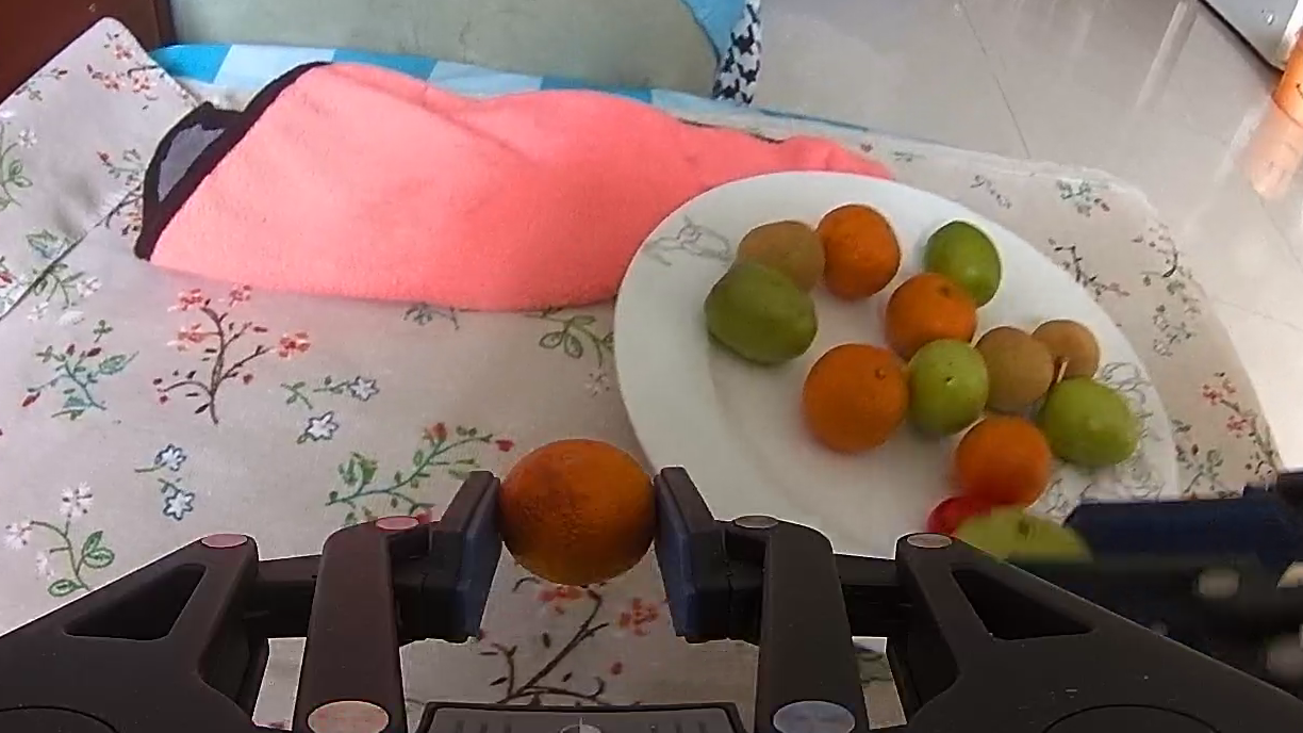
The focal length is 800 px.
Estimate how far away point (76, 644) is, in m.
0.065
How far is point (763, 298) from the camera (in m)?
0.236
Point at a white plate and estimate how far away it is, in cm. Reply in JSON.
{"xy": [668, 351], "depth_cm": 23.8}
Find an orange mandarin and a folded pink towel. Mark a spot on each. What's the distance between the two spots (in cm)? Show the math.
Orange mandarin: at (577, 510), depth ≈ 13.1 cm
Folded pink towel: at (455, 191), depth ≈ 26.8 cm
Offset in the image plane ≈ 8.4 cm
Depth offset = 26.8 − 13.1 = 13.7 cm
Total distance = √(offset in the image plane² + depth offset²) = √(8.4² + 13.7²) = 16.1 cm
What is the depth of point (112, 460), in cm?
20.1
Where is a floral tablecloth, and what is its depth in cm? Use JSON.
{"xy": [50, 372], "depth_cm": 22.3}
